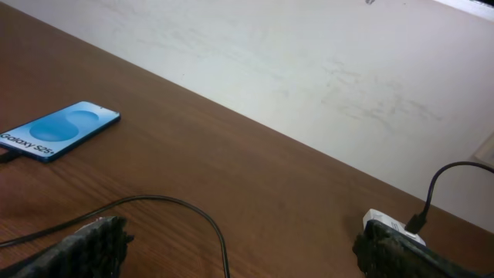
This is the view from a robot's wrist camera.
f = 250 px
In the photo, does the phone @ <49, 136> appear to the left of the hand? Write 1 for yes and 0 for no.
1

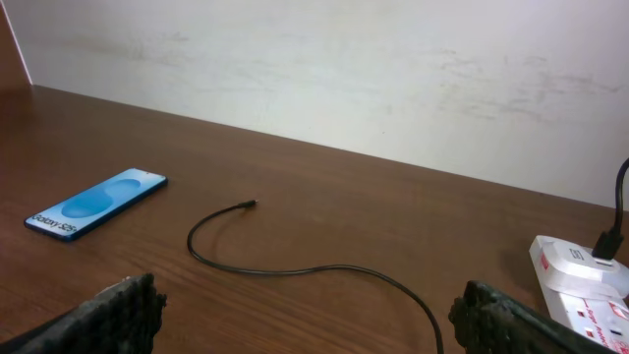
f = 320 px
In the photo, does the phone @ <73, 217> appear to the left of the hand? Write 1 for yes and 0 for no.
1

